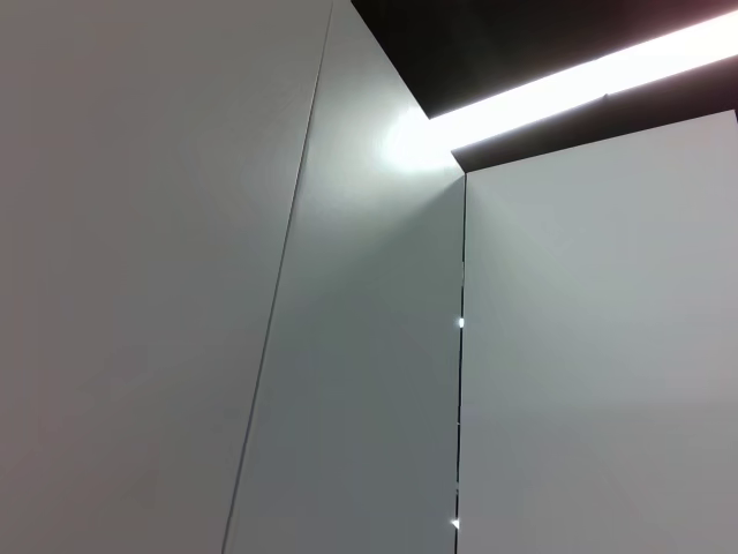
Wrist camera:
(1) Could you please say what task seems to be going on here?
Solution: No clear task is visible.
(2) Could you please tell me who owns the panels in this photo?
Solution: Sorry, the photo can't tell me that.
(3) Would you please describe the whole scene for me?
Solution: The view looks up at plain, pale grey panels that meet at a corner, with a dark gap between them where a few small spots of light show. A bright strip of light runs across the upper right against a dark area, and it casts a glow on the panel beside it. A thin seam also runs down the panel on the left.
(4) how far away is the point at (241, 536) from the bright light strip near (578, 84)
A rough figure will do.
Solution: 2302 mm.
